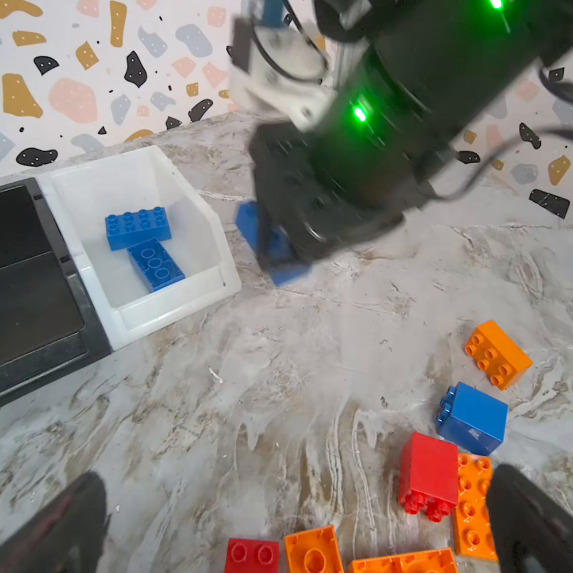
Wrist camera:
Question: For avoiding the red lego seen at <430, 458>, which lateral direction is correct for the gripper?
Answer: left

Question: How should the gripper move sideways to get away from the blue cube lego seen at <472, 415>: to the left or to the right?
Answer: left

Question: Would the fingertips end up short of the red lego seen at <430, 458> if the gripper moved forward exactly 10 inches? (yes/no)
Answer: no

